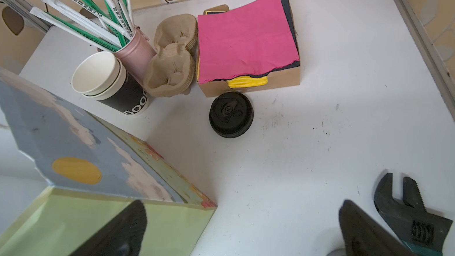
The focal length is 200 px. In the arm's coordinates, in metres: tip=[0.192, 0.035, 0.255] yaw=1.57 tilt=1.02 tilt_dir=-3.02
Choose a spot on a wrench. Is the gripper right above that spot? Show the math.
Wrench: at (404, 214)
Spot straight below the gripper: (272, 221)
Gap right in the image ≈ 0.177 m
Gap up in the image ≈ 0.005 m
Image right, in the arm's axes = (cos(yaw), sin(yaw)) = (cos(1.57), sin(1.57)) = (0.001, 1.000)
Image up, in the arm's axes = (-sin(yaw), cos(yaw)) = (-1.000, 0.001)
Move = gap right · image right + gap up · image up = 0.177 · (0.001, 1.000) + 0.005 · (-1.000, 0.001) = (-0.005, 0.177) m
New position = tip + move = (0.192, 0.035) + (-0.005, 0.177) = (0.187, 0.212) m
Distance to move = √((-0.005)² + 0.177²) = 0.177 m
Lined up (within 0.02 m)? 0.177 ≥ 0.02, so no
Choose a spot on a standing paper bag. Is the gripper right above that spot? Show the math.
Standing paper bag: at (77, 141)
Spot straight below the gripper: (272, 221)
Gap right in the image ≈ -0.146 m
Gap up in the image ≈ 0.051 m
Image right, in the arm's axes = (cos(yaw), sin(yaw)) = (cos(1.57), sin(1.57)) = (0.001, 1.000)
Image up, in the arm's axes = (-sin(yaw), cos(yaw)) = (-1.000, 0.001)
Move = gap right · image right + gap up · image up = -0.146 · (0.001, 1.000) + 0.051 · (-1.000, 0.001) = (-0.051, -0.146) m
New position = tip + move = (0.192, 0.035) + (-0.051, -0.146) = (0.141, -0.111) m
Distance to move = √((-0.051)² + (-0.146)²) = 0.155 m
Lined up (within 0.02 m)? 0.155 ≥ 0.02, so no
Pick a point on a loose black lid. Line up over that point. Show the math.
Loose black lid: at (230, 114)
Spot straight below the gripper: (272, 221)
Gap right in the image ≈ -0.064 m
Gap up in the image ≈ 0.166 m
Image right, in the arm's axes = (cos(yaw), sin(yaw)) = (cos(1.57), sin(1.57)) = (0.001, 1.000)
Image up, in the arm's axes = (-sin(yaw), cos(yaw)) = (-1.000, 0.001)
Move = gap right · image right + gap up · image up = -0.064 · (0.001, 1.000) + 0.166 · (-1.000, 0.001) = (-0.166, -0.064) m
New position = tip + move = (0.192, 0.035) + (-0.166, -0.064) = (0.026, -0.029) m
Distance to move = √((-0.166)² + (-0.064)²) = 0.178 m
Lined up before moving (within 0.02 m)? 0.178 ≥ 0.02, so no
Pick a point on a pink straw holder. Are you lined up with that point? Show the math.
Pink straw holder: at (134, 51)
Spot straight below the gripper: (272, 221)
Gap right in the image ≈ -0.260 m
Gap up in the image ≈ 0.291 m
Image right, in the arm's axes = (cos(yaw), sin(yaw)) = (cos(1.57), sin(1.57)) = (0.001, 1.000)
Image up, in the arm's axes = (-sin(yaw), cos(yaw)) = (-1.000, 0.001)
Move = gap right · image right + gap up · image up = -0.260 · (0.001, 1.000) + 0.291 · (-1.000, 0.001) = (-0.291, -0.260) m
New position = tip + move = (0.192, 0.035) + (-0.291, -0.260) = (-0.099, -0.225) m
Distance to move = √((-0.291)² + (-0.260)²) = 0.390 m
Lined up (within 0.02 m)? 0.390 ≥ 0.02, so no
